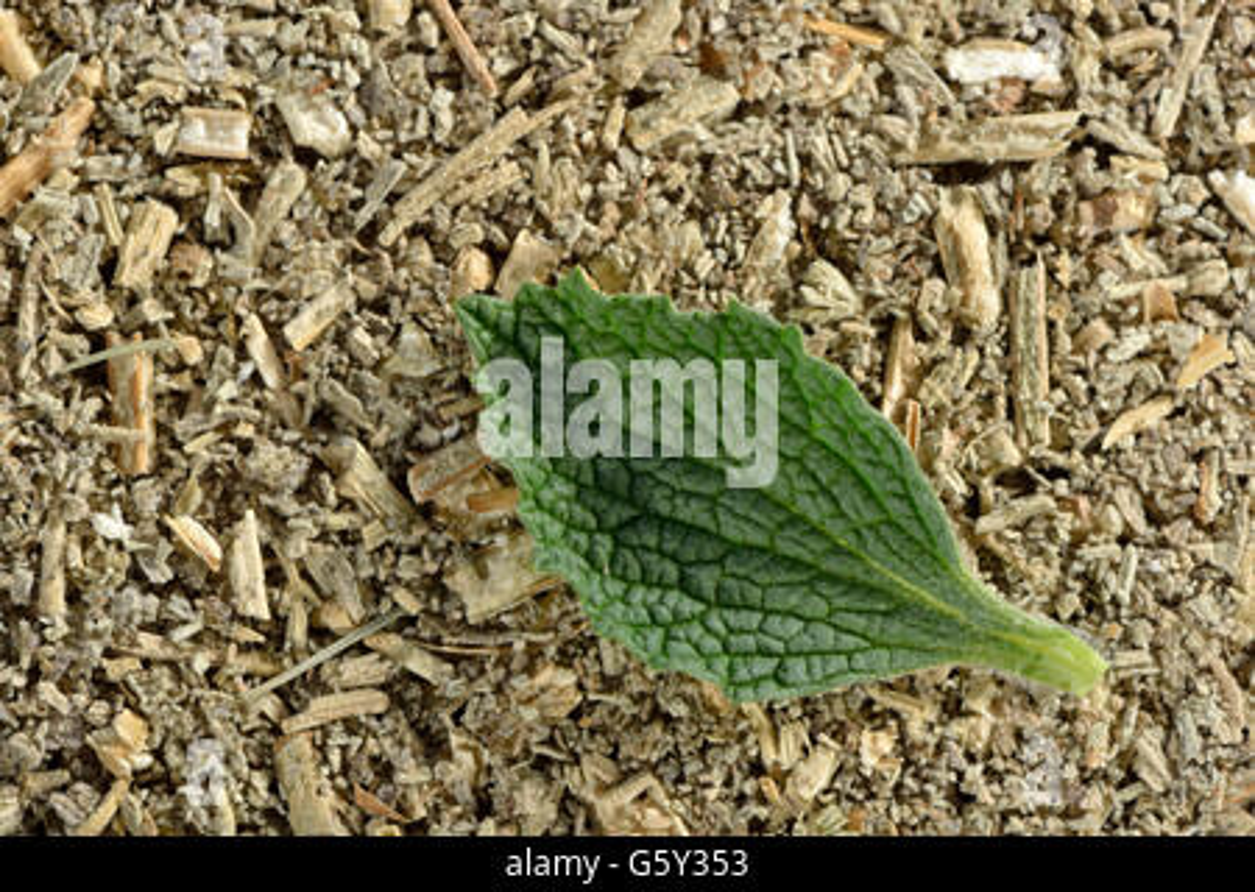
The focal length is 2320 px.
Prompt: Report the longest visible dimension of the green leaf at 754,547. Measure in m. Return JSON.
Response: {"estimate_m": 0.035}

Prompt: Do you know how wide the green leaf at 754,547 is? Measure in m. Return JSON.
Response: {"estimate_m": 0.016}

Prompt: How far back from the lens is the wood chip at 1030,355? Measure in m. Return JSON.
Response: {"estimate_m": 0.117}

